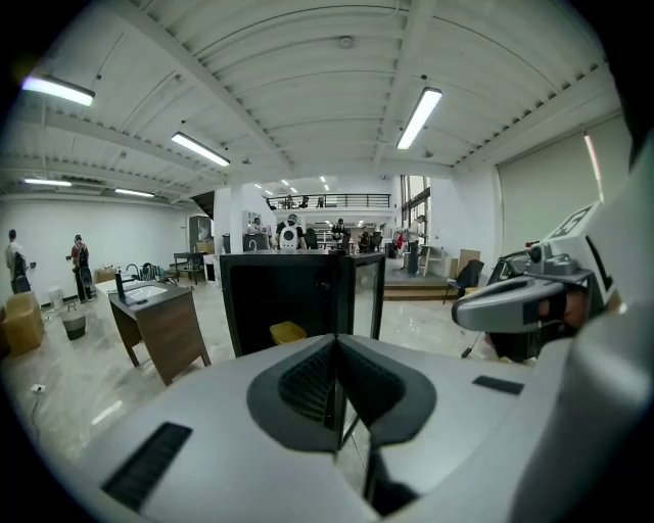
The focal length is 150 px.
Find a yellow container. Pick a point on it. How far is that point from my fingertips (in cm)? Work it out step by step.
Where the fingertips would meet: at (338, 331), depth ≈ 11.0 cm
Yellow container: at (287, 333), depth ≈ 63.6 cm
Forward = object depth - fingertip depth = 63.6 - 11.0 = 52.6 cm
Right of the fingertips ≈ -18.9 cm
Down from the fingertips ≈ 27.1 cm
Total distance = sqrt(forward^2 + right^2 + down^2) = sqrt(52.6^2 + (-18.9)^2 + 27.1^2) = 62.1 cm
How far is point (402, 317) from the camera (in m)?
2.094
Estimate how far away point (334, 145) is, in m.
2.555
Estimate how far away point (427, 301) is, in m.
2.549
